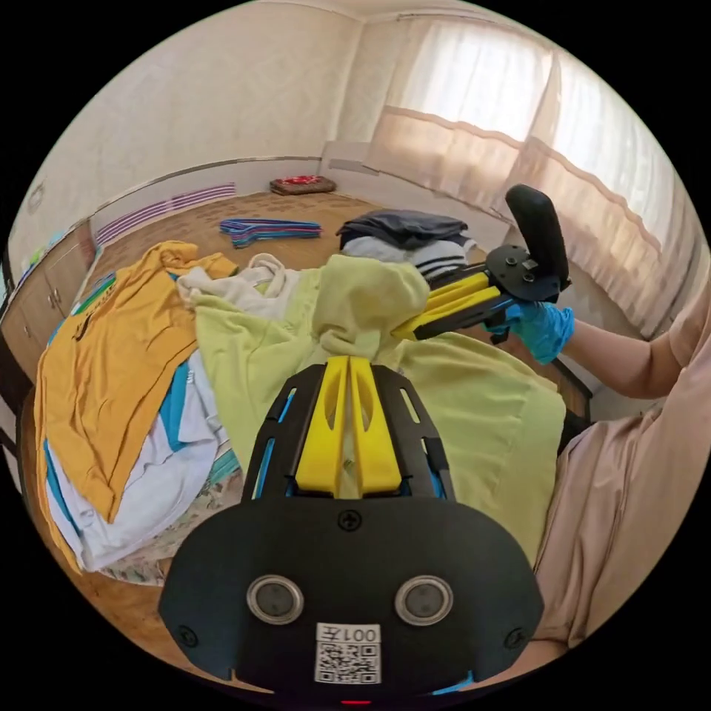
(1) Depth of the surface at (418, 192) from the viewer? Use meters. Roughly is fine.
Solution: 1.45 meters
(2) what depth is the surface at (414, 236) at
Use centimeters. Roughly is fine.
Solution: 50 centimeters
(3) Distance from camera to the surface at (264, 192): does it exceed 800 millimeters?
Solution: yes
